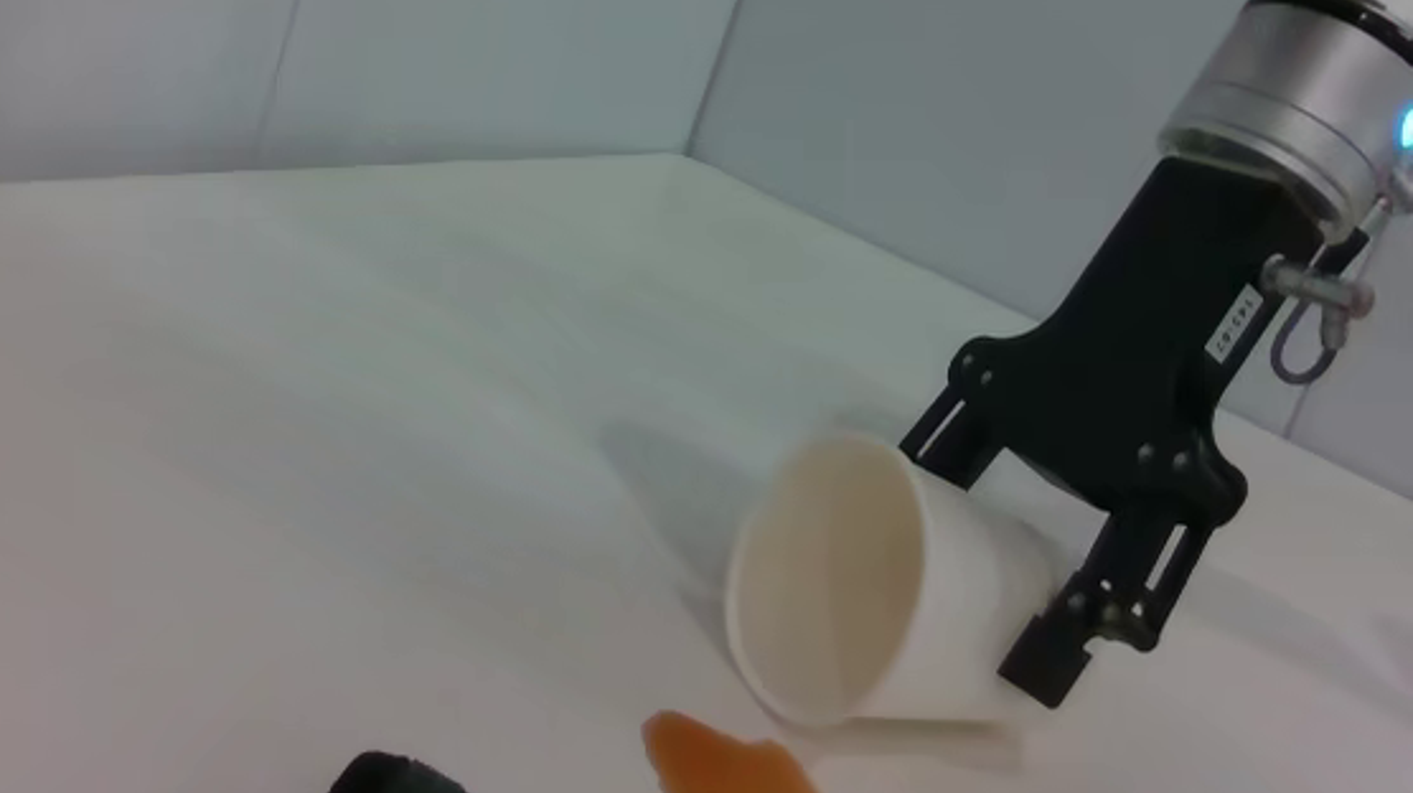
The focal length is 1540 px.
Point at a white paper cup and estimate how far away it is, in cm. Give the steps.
Location: (880, 596)
Edge pixels: (732, 562), (1033, 614)
Span in the image = √((1033 − 732)² + (614 − 562)²) = 305 px
Real span ≈ 8.2 cm
Distance from the camera = focal length × real span / span in the image = 1540 × 8.2 / 305 = 41.4 cm
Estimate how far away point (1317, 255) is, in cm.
39.7
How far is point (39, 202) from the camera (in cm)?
54.3
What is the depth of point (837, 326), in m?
0.76
